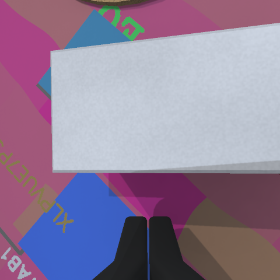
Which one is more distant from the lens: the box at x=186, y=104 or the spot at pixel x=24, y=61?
The spot at pixel x=24, y=61.
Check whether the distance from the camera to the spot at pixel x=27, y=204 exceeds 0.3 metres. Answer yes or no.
No.
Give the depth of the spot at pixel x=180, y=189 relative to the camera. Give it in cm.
Approximately 13 centimetres.
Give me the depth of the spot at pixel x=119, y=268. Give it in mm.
Approximately 88 millimetres.
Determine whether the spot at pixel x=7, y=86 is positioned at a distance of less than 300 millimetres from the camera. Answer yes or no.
Yes.
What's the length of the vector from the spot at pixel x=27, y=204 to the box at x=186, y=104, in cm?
Approximately 10 centimetres.
